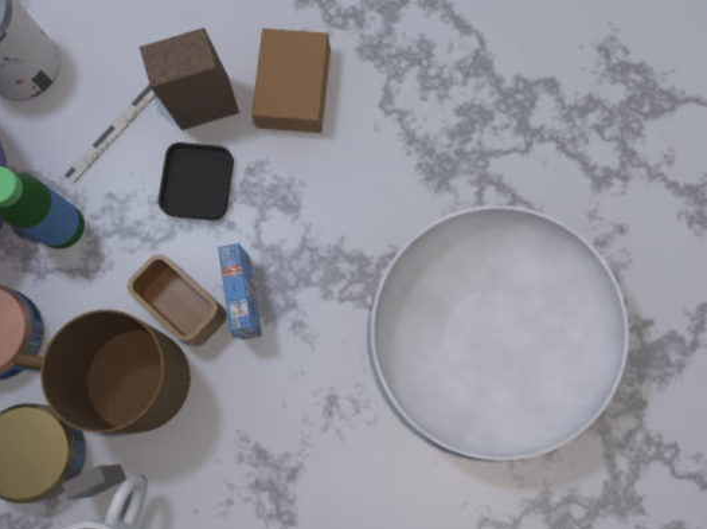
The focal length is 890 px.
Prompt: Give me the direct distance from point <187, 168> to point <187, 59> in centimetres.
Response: 12.0 centimeters

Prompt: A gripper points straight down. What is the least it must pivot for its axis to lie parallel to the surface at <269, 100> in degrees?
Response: 90°

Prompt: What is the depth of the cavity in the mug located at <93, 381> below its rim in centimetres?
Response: 9.2 centimeters

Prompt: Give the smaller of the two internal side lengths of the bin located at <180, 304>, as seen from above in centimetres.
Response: 3.7 centimeters

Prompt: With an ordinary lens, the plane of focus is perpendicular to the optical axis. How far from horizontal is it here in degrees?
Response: 13°

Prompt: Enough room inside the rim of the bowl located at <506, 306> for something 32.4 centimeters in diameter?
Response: nope

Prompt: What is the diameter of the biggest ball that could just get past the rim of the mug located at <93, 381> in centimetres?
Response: 9.5 centimeters

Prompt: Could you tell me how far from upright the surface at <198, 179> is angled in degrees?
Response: 90°

